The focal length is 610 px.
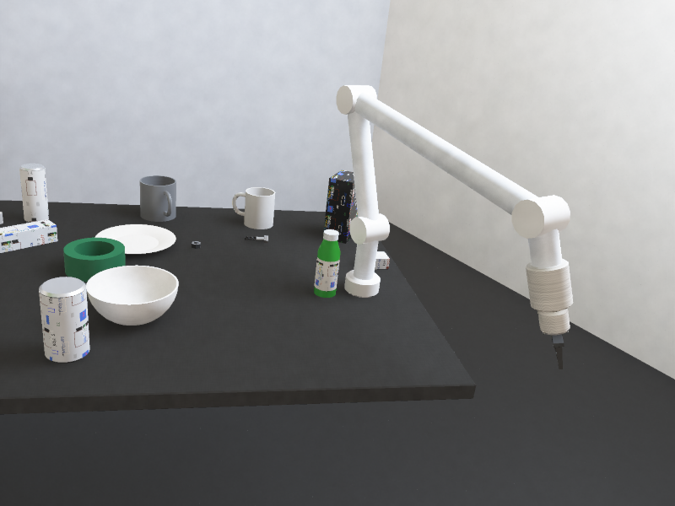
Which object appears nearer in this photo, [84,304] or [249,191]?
[84,304]

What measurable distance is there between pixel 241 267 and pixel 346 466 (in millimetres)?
1108

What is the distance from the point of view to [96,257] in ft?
3.958

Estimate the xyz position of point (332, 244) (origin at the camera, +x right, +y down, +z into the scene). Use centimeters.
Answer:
(-0.9, -1.8, 122.2)

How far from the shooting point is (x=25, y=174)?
1398 mm

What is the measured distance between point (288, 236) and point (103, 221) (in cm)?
45.5

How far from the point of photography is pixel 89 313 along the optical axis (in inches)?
43.46

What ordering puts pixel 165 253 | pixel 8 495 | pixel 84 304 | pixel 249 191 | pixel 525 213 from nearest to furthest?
pixel 525 213 → pixel 84 304 → pixel 165 253 → pixel 249 191 → pixel 8 495

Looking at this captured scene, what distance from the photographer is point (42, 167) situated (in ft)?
4.656

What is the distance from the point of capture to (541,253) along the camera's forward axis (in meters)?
0.874

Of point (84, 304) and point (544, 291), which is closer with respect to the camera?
point (544, 291)

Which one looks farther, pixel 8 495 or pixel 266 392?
pixel 8 495

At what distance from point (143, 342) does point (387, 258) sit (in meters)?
0.598

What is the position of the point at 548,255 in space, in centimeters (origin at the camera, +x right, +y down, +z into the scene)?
(29.9, 0.4, 87.2)

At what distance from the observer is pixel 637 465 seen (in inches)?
91.56

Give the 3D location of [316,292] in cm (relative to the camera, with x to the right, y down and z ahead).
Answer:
(-4.2, 8.0, 126.1)

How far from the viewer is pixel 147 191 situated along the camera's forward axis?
151.4 centimetres

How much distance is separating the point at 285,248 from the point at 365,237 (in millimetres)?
314

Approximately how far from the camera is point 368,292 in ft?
4.165

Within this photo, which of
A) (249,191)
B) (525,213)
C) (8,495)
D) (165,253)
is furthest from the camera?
(8,495)

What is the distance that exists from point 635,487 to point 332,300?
1.633 metres

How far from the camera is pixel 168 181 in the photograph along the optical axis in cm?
158.6

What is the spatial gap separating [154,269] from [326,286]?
0.337m
